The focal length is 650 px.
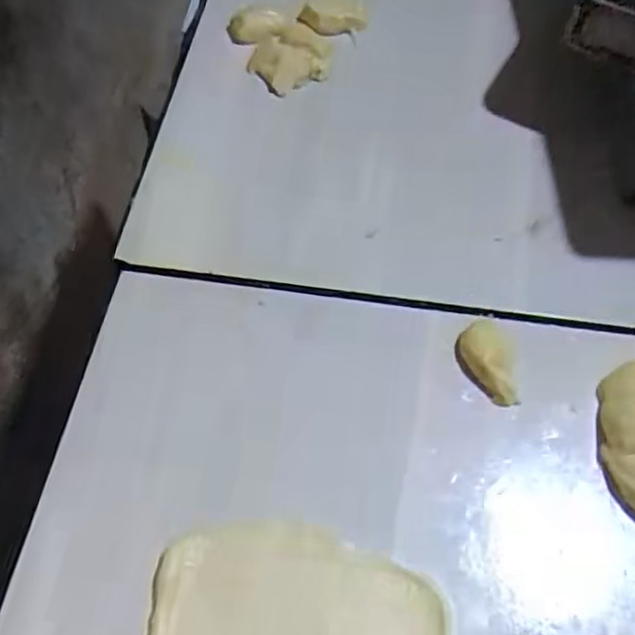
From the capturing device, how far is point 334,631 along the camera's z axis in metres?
0.35

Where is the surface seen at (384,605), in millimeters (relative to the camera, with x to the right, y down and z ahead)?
(36, 149, 353)

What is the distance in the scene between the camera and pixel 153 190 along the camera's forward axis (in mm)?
516

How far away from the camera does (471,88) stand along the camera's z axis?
873 millimetres

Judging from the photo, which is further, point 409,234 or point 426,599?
point 409,234

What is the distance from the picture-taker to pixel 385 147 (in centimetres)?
41.9

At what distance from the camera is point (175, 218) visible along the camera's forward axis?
0.53 metres

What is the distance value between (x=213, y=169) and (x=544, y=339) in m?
0.27

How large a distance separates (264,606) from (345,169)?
10.78 inches

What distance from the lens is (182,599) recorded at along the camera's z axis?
0.35 m

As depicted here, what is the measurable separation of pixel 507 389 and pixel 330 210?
0.588ft

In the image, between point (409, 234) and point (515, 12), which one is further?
point (515, 12)

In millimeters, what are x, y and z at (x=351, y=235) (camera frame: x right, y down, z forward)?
(26, -64, 492)

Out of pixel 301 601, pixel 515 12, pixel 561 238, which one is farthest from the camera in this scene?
pixel 515 12

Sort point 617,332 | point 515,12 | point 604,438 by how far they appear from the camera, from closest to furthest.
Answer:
point 604,438, point 617,332, point 515,12

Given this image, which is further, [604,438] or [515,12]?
[515,12]

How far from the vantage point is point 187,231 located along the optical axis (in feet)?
1.77

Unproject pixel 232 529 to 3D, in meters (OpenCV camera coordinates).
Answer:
(-0.046, 0.115, 0.370)

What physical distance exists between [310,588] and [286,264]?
0.26m

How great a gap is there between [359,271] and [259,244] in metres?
0.09

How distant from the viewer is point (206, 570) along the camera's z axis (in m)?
0.35

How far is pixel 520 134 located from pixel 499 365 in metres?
0.22

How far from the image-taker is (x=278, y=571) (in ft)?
1.18
